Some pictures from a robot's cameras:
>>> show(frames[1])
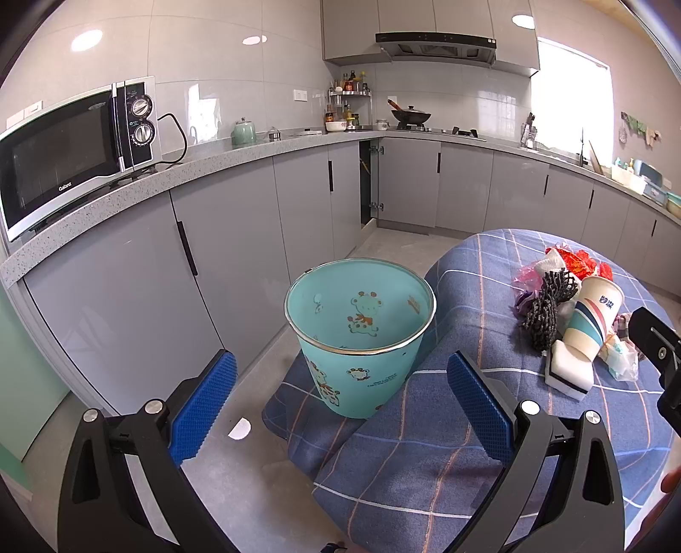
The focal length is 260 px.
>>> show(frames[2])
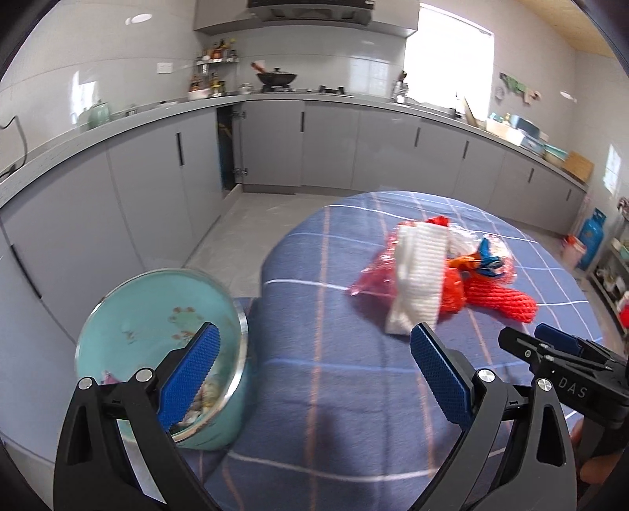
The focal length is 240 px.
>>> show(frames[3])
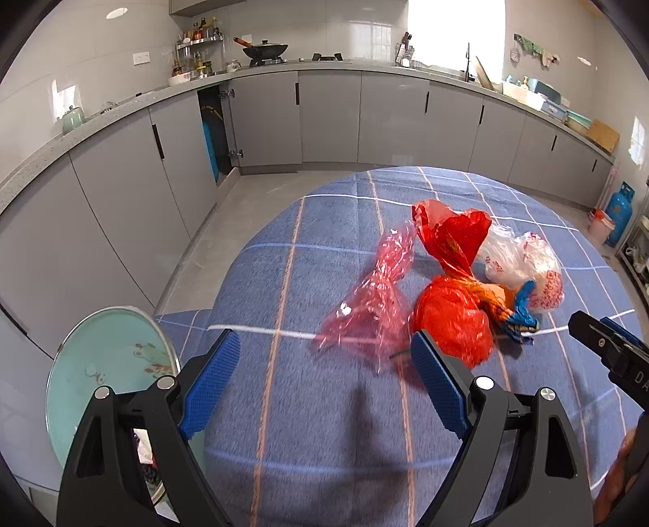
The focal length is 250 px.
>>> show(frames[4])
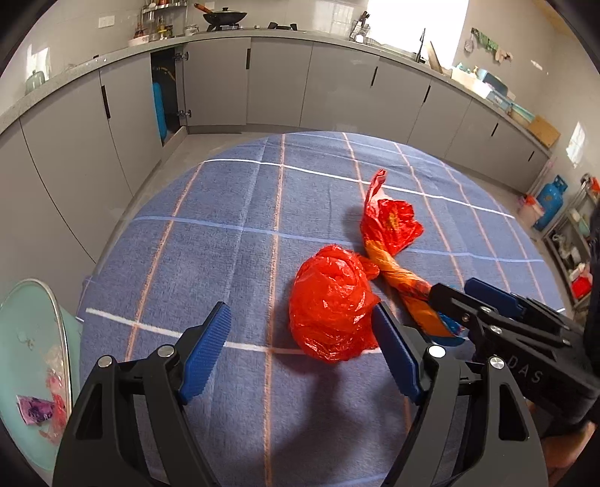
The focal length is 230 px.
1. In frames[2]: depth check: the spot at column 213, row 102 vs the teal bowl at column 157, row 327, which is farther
spot at column 213, row 102
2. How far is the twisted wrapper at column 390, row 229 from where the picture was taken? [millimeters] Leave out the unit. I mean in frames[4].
187
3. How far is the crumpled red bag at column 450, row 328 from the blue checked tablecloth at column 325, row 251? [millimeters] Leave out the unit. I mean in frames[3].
137
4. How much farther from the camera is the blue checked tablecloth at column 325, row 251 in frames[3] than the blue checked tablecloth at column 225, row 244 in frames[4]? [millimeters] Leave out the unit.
63
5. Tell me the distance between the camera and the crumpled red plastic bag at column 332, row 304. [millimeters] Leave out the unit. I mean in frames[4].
110
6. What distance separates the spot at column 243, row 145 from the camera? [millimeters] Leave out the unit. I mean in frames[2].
1598
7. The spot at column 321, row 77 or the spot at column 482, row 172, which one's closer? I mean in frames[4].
spot at column 321, row 77
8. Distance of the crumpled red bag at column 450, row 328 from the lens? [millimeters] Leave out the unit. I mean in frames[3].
132
